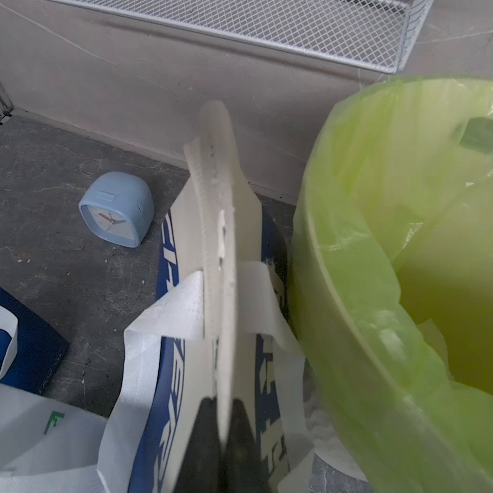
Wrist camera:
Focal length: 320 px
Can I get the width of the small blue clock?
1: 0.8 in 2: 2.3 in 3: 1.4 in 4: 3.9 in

4

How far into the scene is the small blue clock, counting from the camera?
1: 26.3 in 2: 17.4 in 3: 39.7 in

2

